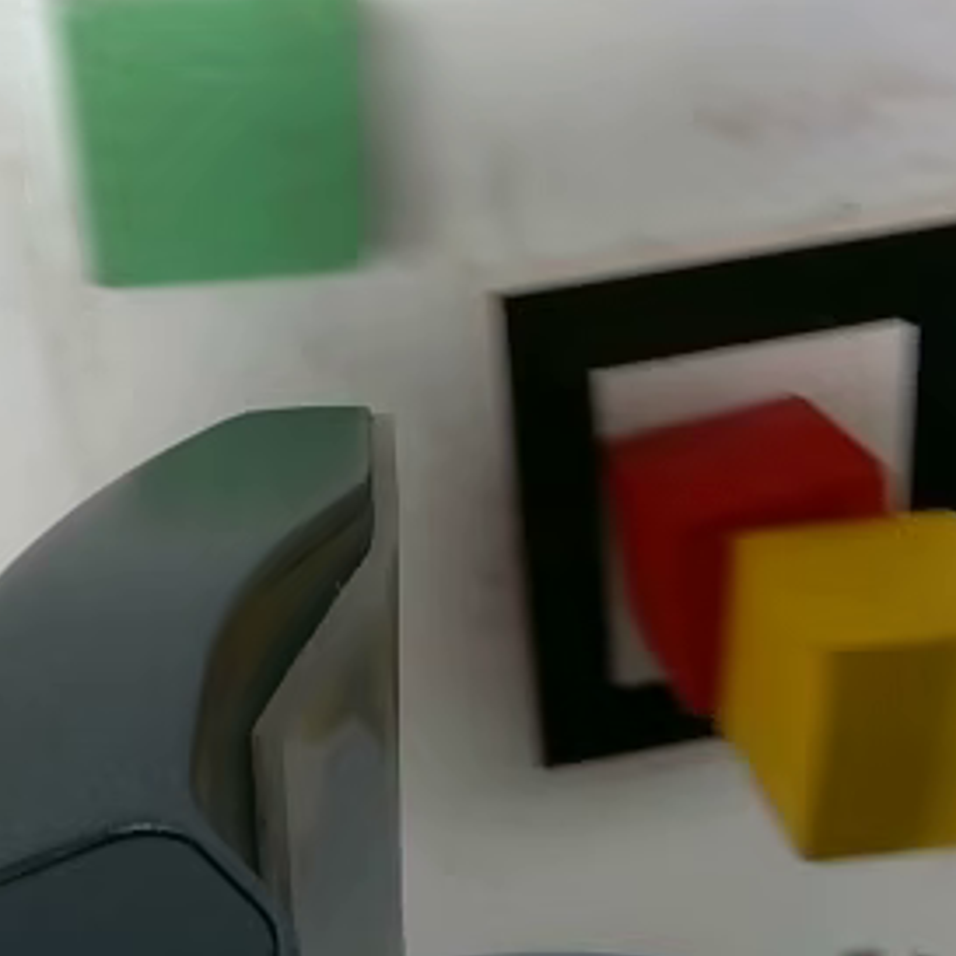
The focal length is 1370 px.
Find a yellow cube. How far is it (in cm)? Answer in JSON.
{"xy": [894, 677], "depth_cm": 19.8}
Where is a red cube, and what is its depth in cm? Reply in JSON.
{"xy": [726, 530], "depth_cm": 23.1}
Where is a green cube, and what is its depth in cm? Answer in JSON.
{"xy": [215, 124], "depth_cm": 19.8}
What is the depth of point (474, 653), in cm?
28.2
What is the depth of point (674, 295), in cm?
25.1
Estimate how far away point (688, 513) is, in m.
0.232
